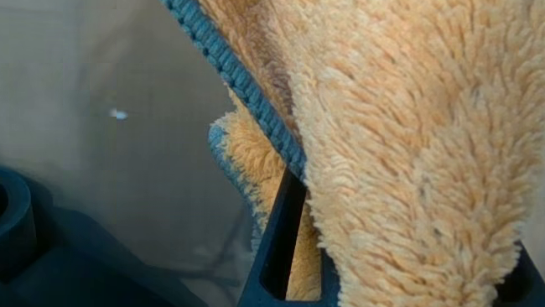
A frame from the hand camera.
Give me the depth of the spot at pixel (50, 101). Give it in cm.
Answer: The camera is 47 centimeters from the spot at pixel (50, 101).
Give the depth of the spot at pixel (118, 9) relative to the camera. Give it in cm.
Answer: Roughly 42 centimeters from the viewpoint.
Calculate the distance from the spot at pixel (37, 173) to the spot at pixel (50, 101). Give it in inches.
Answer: approx 3 inches
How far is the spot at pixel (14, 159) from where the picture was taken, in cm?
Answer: Close to 50 centimeters.
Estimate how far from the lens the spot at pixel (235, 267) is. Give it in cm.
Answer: The depth is 52 centimeters.
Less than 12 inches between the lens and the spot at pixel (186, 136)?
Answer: no
